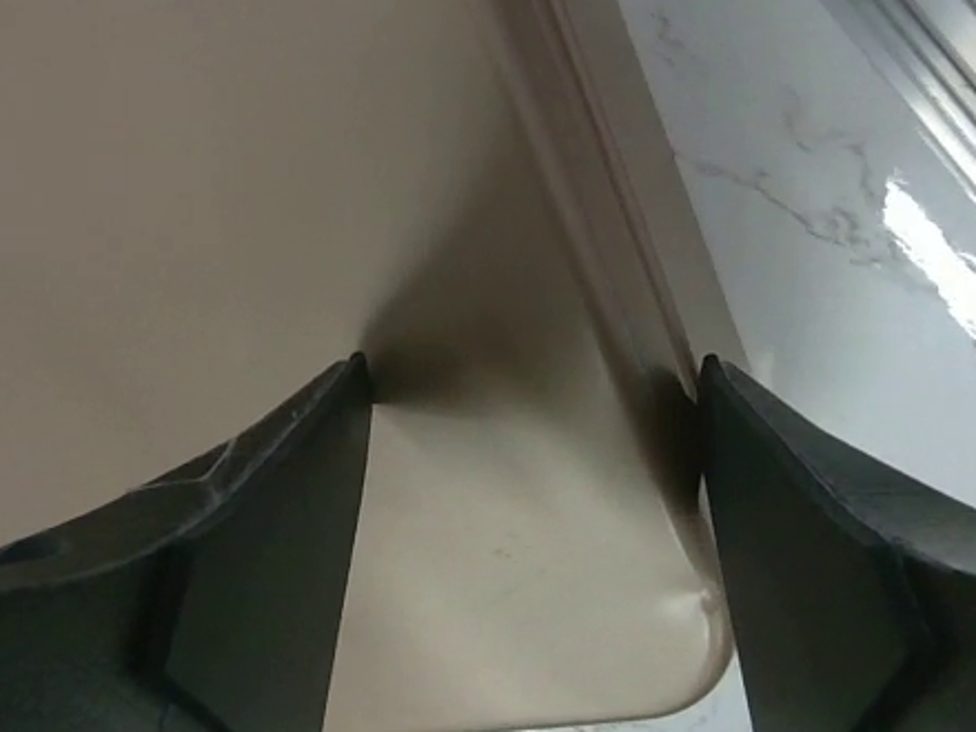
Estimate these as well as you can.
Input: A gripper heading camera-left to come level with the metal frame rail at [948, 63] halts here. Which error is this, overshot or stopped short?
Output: Overshot.
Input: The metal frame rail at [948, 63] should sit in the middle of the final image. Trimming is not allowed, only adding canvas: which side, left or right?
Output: Right.
